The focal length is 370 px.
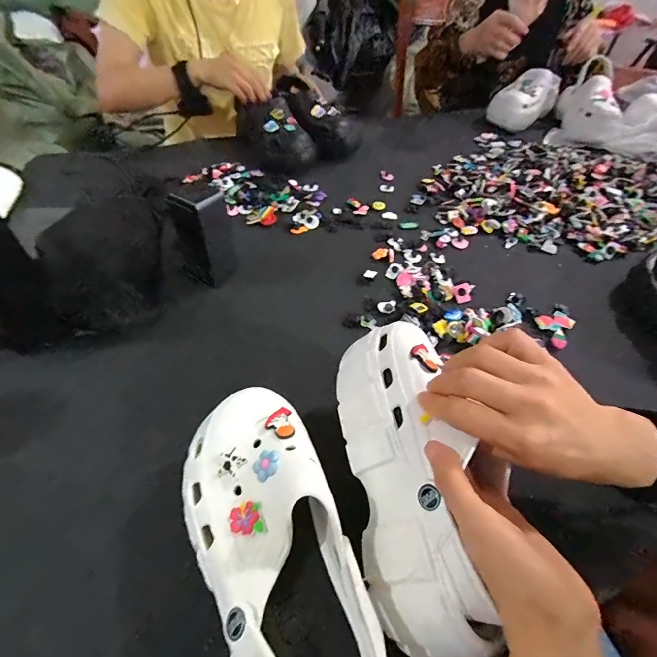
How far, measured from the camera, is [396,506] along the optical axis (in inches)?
10.29

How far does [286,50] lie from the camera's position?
0.946 m

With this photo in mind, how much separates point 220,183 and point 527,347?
2.067ft

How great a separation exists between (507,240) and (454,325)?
0.842ft

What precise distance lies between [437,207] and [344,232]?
0.190 metres

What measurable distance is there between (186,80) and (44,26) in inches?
70.45

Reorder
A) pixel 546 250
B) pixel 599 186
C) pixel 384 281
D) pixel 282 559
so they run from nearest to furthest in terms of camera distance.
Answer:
pixel 282 559
pixel 384 281
pixel 546 250
pixel 599 186

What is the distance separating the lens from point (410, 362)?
0.311 meters

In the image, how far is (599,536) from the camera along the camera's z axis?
0.306m

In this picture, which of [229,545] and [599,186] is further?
[599,186]

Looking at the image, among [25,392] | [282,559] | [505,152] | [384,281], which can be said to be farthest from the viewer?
[505,152]

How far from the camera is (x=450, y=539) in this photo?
22.5 cm

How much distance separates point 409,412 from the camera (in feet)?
0.937

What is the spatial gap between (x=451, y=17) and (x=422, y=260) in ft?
3.029

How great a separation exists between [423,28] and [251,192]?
1.192m

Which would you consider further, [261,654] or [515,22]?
[515,22]

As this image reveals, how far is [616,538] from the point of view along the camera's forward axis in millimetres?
300

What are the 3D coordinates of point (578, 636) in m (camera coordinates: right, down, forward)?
(0.124, 0.152, 0.184)

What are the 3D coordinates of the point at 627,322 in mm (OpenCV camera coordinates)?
(387, -7, 480)

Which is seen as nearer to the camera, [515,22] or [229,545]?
[229,545]

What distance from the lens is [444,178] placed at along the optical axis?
76.0 cm

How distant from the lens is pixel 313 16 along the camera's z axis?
2.288 metres

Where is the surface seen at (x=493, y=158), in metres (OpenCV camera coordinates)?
(0.376, -0.388, 0.848)
